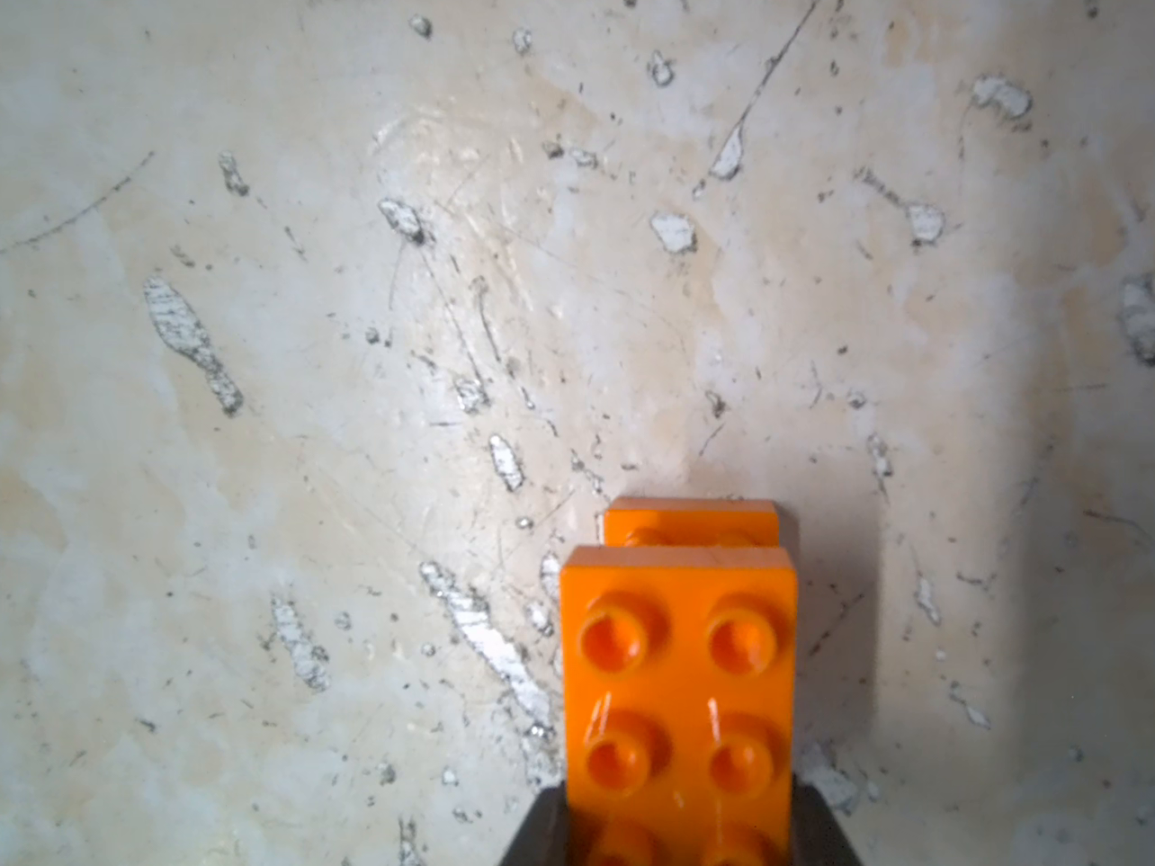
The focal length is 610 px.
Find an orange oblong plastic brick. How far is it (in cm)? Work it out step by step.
Position in the image: (679, 619)
Edge pixels: (567, 778), (790, 782)
Size in pixels = sqrt((790 - 567)**2 + (782 - 778)**2) = 223 px
Physical size ~ 2.8 cm
Distance from the camera = focal length * physical size / size in pixels = 610 * 2.8 / 223 = 7.7 cm
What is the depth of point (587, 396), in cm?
10.4
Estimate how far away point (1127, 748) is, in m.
0.106
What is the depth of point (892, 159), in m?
0.093
